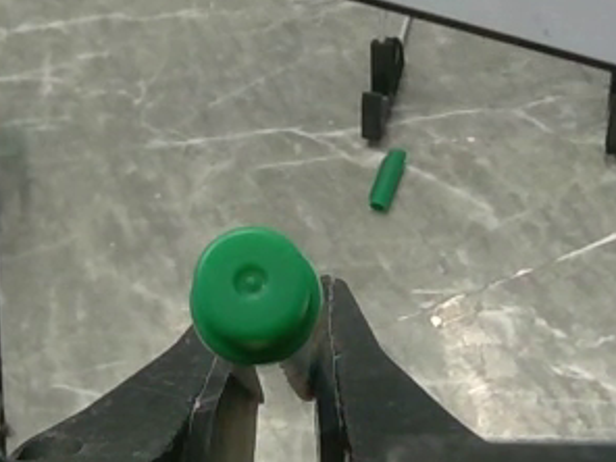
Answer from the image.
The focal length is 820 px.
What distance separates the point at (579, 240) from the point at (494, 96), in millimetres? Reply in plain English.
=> Estimated: 121 mm.
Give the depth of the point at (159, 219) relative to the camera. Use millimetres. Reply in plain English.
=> 540 mm or so.
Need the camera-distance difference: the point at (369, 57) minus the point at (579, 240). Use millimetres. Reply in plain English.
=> Looks like 114 mm.
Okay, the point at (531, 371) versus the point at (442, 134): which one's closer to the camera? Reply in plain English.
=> The point at (531, 371) is nearer the lens.
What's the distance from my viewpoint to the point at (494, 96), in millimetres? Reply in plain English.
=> Estimated at 533 mm.
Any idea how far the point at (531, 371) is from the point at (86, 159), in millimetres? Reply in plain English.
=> Best guess: 340 mm.
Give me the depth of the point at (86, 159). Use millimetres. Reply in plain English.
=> Estimated at 585 mm.
